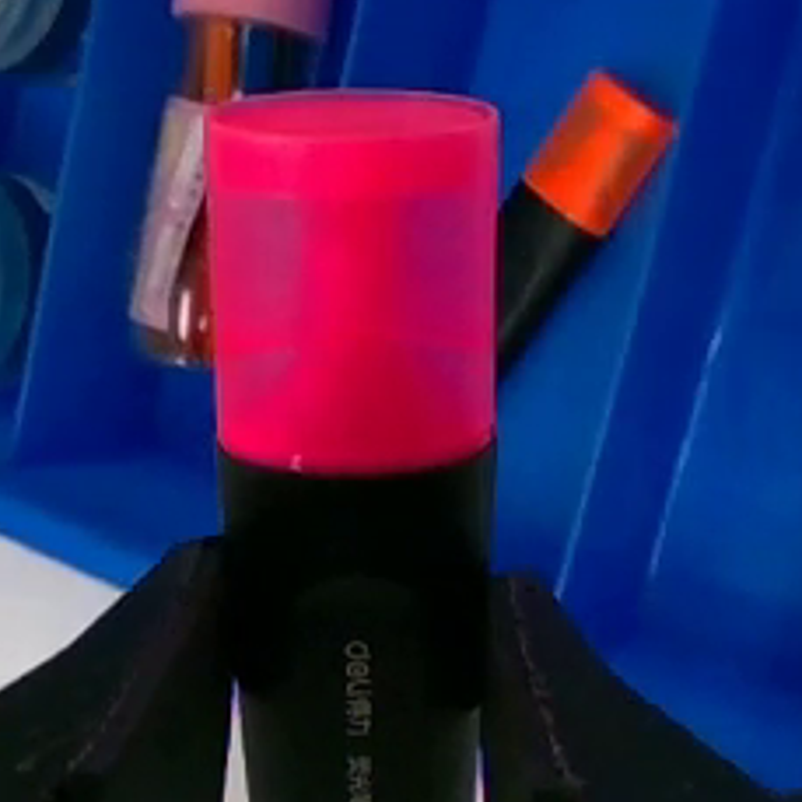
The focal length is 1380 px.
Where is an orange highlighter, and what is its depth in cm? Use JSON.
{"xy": [604, 145], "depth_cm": 33.5}
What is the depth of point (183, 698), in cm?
11.3
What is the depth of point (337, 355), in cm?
11.9
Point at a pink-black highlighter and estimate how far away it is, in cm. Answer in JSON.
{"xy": [355, 197], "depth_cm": 11.4}
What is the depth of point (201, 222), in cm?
36.4
